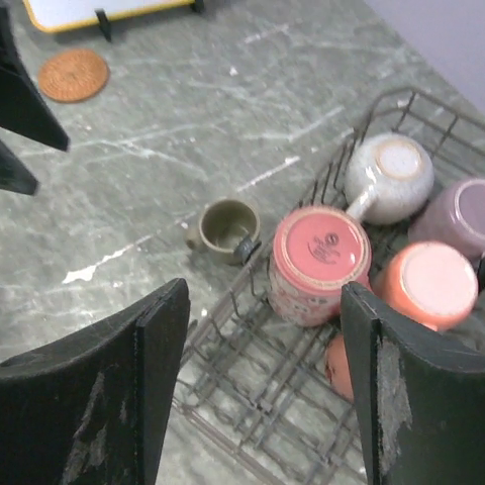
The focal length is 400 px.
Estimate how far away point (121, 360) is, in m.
0.089
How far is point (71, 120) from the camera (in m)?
0.543
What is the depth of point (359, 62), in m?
0.610
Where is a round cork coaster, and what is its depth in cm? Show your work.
Pixel: (73, 75)
Edge pixels: (38, 75), (109, 75)
Size in the image = 109 − 38 = 71 px
True size ≈ 10.0 cm
Distance from the camera = focal length × true size ÷ size in the image = 400 × 10.0 ÷ 71 = 56.3 cm
